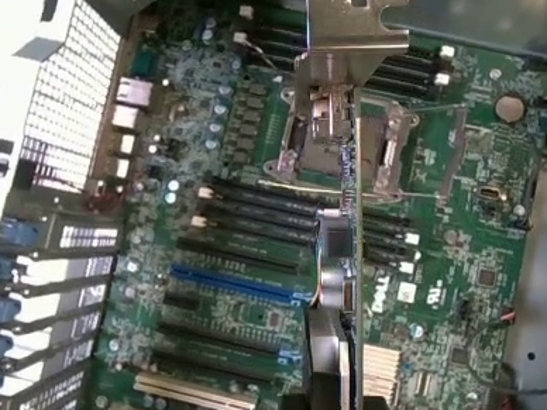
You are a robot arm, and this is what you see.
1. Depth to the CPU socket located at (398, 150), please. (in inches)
15.4 inches, roughly.
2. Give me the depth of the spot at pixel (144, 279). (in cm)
Its depth is about 41.0 centimetres.
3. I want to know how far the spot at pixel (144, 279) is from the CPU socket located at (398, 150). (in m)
Looks like 0.206 metres.
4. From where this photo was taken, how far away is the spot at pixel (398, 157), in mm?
Roughly 391 millimetres from the viewpoint.
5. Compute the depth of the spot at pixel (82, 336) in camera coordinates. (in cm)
Close to 38.2 centimetres.
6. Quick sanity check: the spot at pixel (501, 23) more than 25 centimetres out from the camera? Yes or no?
Yes.
